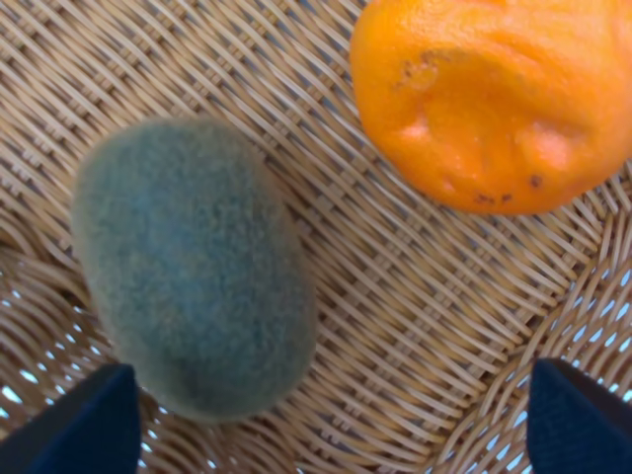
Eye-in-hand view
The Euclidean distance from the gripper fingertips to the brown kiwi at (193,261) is 3.7 cm.
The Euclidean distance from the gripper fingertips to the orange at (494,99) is 6.9 cm.
